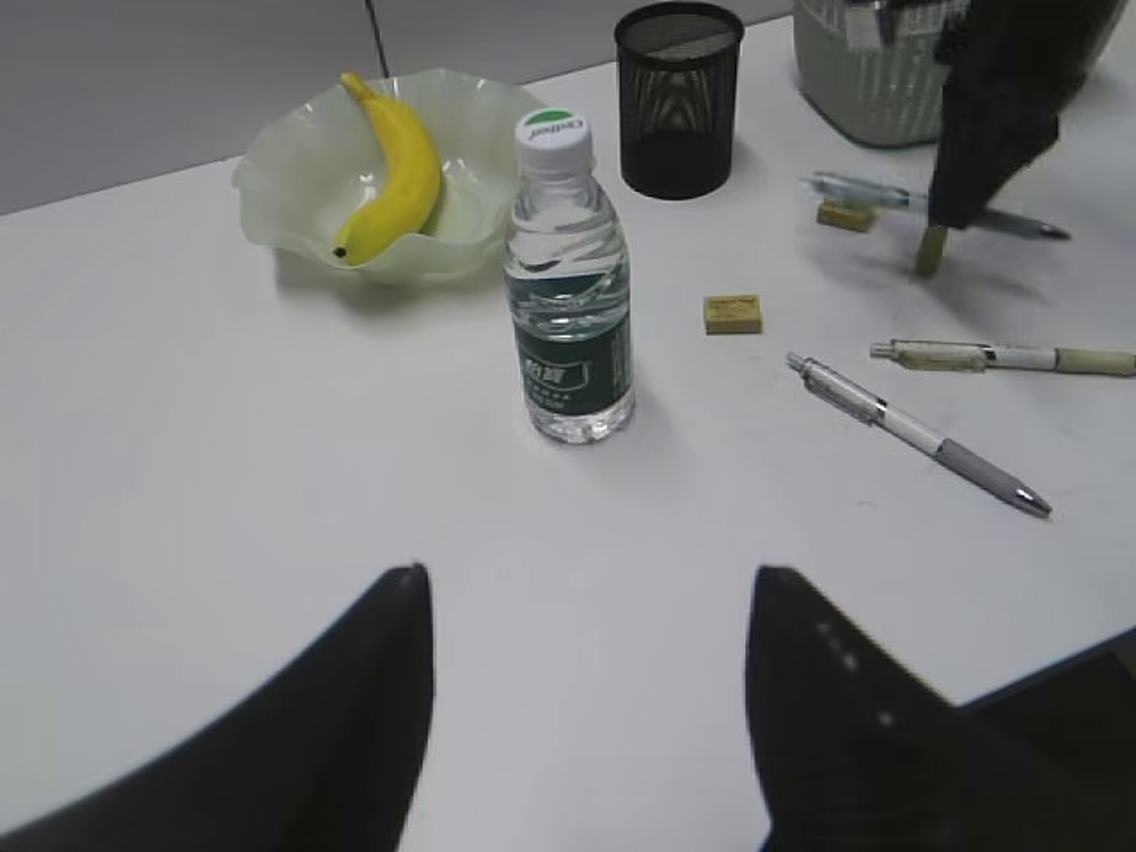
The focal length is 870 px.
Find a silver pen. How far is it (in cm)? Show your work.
Location: (826, 382)
Endpoints: (787, 360), (1049, 513)
Span in the image = sqrt((1049 - 787)**2 + (513 - 360)**2) = 303 px
True span ~ 14.8 cm
Depth = focal length * true span / span in the image = 870 * 14.8 / 303 = 42.5 cm
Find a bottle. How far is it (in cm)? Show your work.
Location: (565, 249)
Endpoints: (506, 278), (627, 273)
Span in the image = sqrt((627 - 506)**2 + (278 - 273)**2) = 121 px
True span ~ 5.5 cm
Depth = focal length * true span / span in the image = 870 * 5.5 / 121 = 39.5 cm
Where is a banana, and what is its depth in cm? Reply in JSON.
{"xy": [400, 212], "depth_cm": 55.4}
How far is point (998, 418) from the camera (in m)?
0.452
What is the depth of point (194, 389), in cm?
51.3
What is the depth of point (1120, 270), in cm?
52.0
